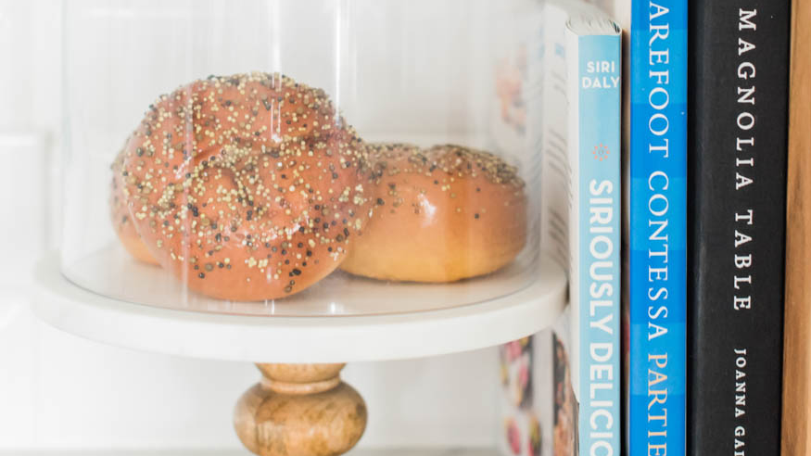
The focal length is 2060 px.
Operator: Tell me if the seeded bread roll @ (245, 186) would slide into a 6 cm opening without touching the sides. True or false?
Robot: false
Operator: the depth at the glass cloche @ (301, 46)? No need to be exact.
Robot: approximately 88 cm
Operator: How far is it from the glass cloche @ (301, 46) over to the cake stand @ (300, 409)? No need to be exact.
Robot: approximately 15 cm
